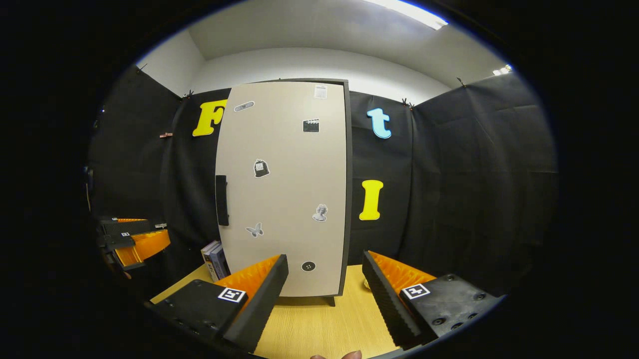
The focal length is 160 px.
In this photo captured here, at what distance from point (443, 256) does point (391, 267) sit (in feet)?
3.356

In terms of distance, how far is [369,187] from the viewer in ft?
3.439

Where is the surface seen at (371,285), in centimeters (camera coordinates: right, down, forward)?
(4.2, 9.6, 10.0)

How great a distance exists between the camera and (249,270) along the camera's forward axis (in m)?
0.103

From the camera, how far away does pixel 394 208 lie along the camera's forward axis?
1084mm

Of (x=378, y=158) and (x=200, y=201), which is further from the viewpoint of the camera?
(x=378, y=158)

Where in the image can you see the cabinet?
(284, 189)

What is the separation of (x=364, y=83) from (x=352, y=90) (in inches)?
7.12

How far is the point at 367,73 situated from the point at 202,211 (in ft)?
5.699

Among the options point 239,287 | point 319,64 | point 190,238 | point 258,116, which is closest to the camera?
point 239,287

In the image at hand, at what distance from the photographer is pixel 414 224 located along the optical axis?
1014mm

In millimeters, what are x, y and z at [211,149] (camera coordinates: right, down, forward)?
(-584, -208, 698)

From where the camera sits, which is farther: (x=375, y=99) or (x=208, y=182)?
(x=375, y=99)

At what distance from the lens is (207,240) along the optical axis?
2.333 ft

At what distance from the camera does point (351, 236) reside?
1.054 meters

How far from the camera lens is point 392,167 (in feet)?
3.498

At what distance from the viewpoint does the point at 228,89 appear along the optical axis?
0.682 meters

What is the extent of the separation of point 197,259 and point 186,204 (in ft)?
1.341
